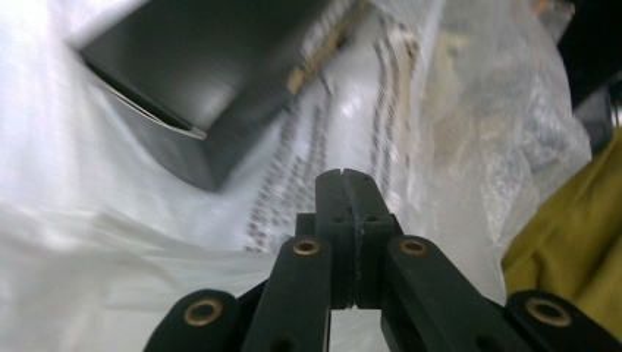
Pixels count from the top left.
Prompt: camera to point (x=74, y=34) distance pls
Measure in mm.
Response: Around 165 millimetres.

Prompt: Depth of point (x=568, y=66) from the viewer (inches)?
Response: I'd estimate 14.1 inches.

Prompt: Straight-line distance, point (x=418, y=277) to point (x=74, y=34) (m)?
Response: roughly 0.201 metres

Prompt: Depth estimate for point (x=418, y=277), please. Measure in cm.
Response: The camera is 6.2 centimetres from point (x=418, y=277).

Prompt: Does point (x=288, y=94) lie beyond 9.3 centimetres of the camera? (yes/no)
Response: Yes.

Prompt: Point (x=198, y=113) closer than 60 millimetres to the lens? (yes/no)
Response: No.

